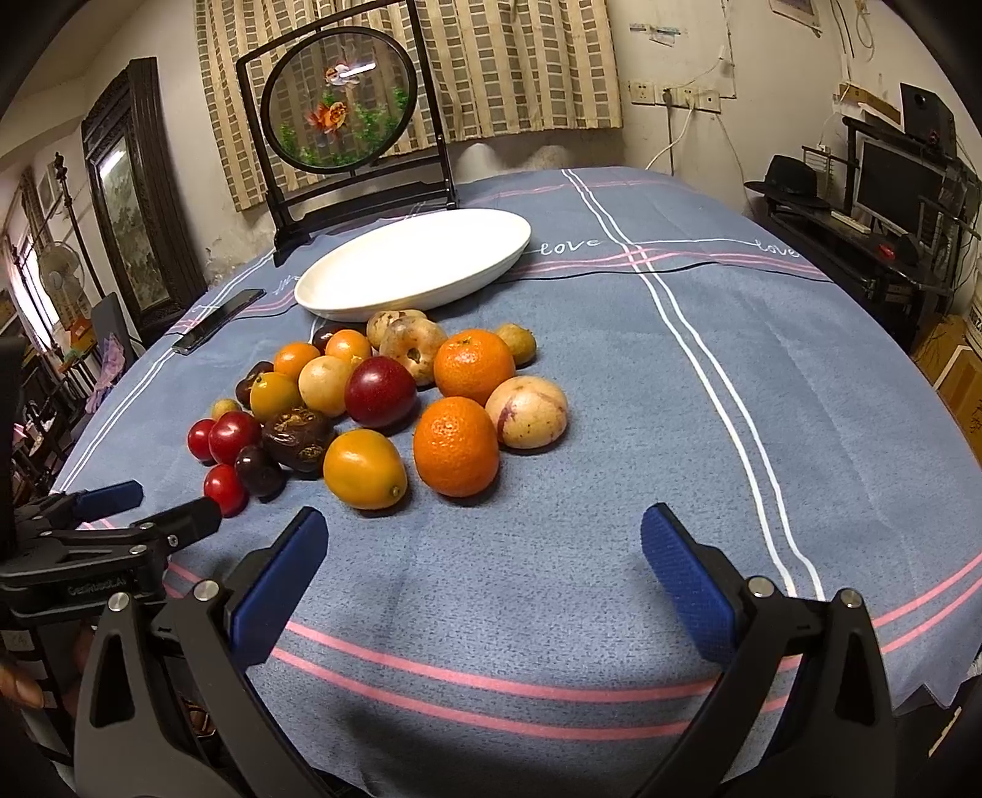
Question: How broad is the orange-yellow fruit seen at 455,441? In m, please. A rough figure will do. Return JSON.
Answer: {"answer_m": 0.04}

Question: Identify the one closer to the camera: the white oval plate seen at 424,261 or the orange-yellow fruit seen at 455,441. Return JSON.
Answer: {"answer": "orange-yellow fruit"}

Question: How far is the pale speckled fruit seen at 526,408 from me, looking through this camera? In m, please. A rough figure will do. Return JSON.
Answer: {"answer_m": 0.17}

